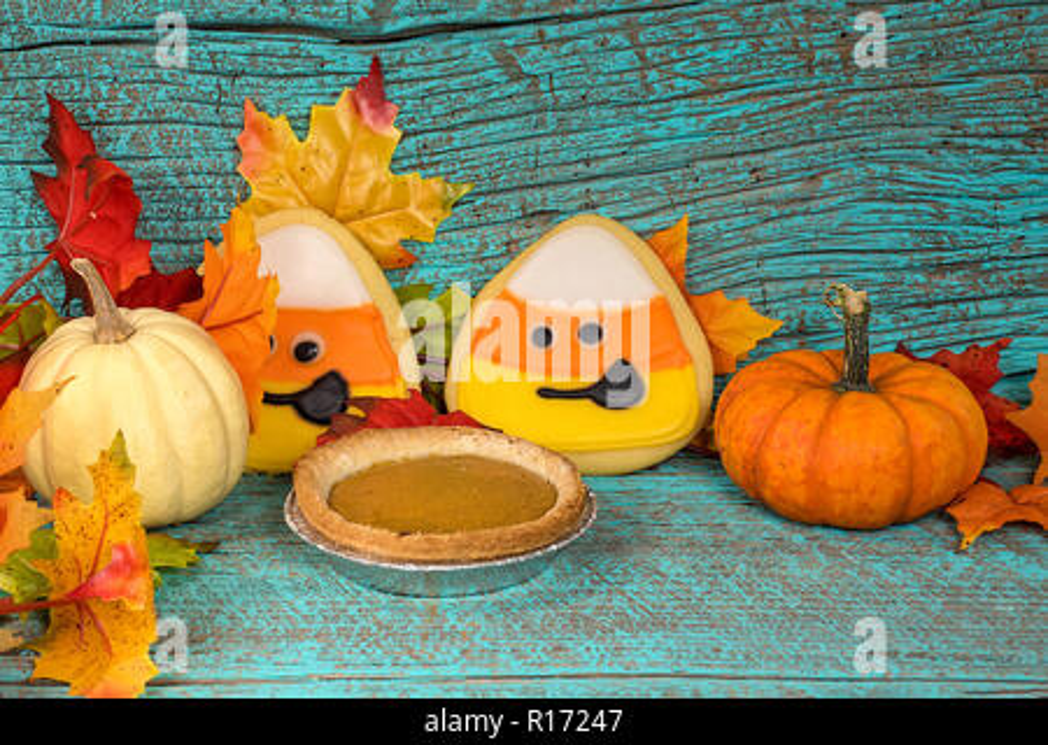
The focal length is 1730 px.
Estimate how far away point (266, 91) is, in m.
0.797
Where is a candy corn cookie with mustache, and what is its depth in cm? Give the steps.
Location: (585, 350)
Opposite edges: (478, 296), (706, 413)
Span in the image = sqrt((706 - 478)^2 + (413 - 296)^2) = 256 px
Real span: about 11.5 cm
Depth = focal length * real span / span in the image = 1730 * 11.5 / 256 = 77.7 cm
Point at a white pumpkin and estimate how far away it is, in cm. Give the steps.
Location: (138, 403)
Opposite edges: (54, 334), (231, 487)
Span in the image = sqrt((231 - 54)^2 + (487 - 334)^2) = 234 px
Real span: about 9.4 cm
Depth = focal length * real span / span in the image = 1730 * 9.4 / 234 = 69.5 cm
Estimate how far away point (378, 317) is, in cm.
77.8
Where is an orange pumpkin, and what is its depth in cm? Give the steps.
Location: (851, 431)
Opposite edges: (716, 420), (986, 443)
Span in the image = sqrt((986 - 716)^2 + (443 - 420)^2) = 271 px
Real span: about 11.2 cm
Depth = focal length * real span / span in the image = 1730 * 11.2 / 271 = 71.5 cm
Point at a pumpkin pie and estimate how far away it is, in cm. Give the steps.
Location: (438, 494)
Opposite edges: (294, 487), (590, 499)
Span in the image = sqrt((590 - 294)^2 + (499 - 487)^2) = 296 px
Real span: about 11.7 cm
Depth = focal length * real span / span in the image = 1730 * 11.7 / 296 = 68.4 cm
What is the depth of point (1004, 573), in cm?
67.7
